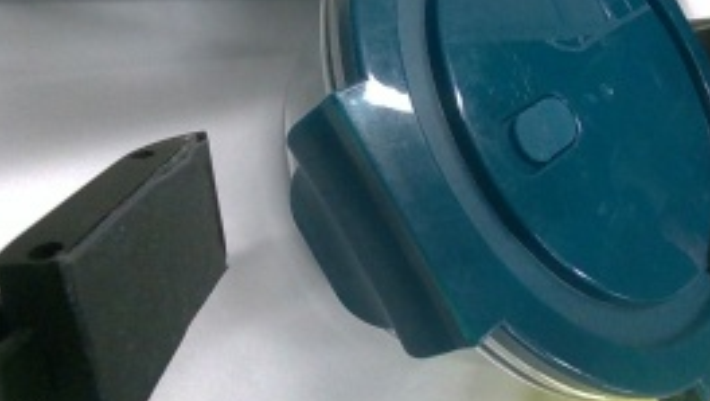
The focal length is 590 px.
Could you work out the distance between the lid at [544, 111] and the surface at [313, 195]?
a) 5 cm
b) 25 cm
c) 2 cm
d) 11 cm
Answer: a
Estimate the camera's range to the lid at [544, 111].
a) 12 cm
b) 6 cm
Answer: a
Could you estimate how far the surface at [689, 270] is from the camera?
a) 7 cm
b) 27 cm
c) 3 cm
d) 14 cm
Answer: d
